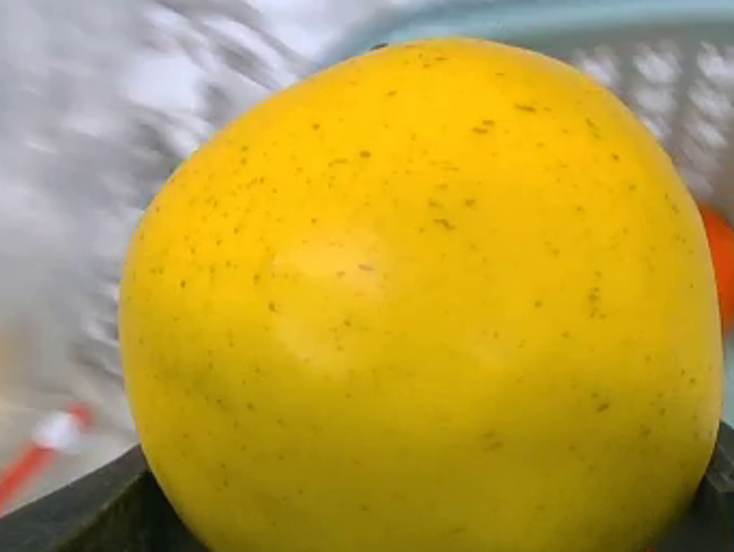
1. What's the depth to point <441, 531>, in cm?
Around 8.5 centimeters
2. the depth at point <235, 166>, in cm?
Around 9.4 centimeters
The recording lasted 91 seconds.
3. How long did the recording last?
91 seconds
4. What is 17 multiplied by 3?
17 multiplied by 3 is 51.
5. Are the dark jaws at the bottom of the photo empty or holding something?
Holding something
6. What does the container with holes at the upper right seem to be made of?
Plastic
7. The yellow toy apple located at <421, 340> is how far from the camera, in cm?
Around 8.2 centimeters
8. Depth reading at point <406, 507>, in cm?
Around 8.4 centimeters
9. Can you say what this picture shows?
A close-up of a yellow, speckled, apple-like fruit in front of a blurry background with part of a pale blue-green basket and a round orange-red object.
